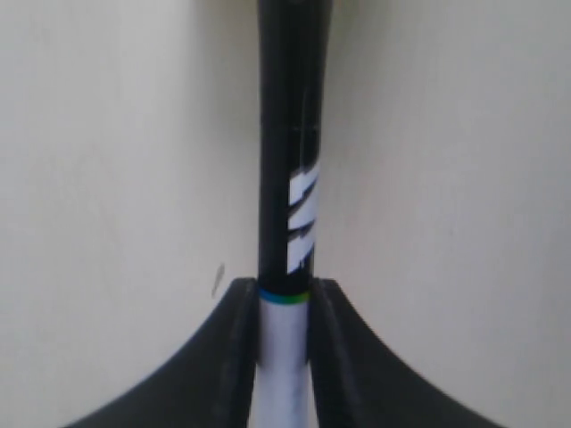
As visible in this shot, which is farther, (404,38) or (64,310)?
(64,310)

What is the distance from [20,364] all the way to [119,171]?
9.8 cm

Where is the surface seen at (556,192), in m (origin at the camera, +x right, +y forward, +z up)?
(0.094, 0.153, 0.001)

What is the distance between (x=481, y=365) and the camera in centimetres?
16.6

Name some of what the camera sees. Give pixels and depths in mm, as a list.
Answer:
- marker [290,178]: 93 mm

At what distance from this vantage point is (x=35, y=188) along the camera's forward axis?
0.17 metres

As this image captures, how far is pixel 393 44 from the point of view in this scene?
5.91 inches

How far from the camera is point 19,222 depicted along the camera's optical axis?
179 mm

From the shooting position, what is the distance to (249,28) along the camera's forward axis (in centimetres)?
15.4

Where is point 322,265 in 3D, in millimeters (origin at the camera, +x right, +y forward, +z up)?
(15, 167, -27)

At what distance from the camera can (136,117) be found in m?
0.17

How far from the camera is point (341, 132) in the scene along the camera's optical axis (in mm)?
158

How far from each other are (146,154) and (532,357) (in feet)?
0.53

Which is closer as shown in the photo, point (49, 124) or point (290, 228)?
point (290, 228)

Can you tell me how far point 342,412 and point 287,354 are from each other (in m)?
0.04

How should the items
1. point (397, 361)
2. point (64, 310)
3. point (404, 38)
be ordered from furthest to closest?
point (64, 310) > point (404, 38) > point (397, 361)

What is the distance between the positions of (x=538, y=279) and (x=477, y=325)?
0.089 feet

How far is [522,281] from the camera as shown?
6.28 inches
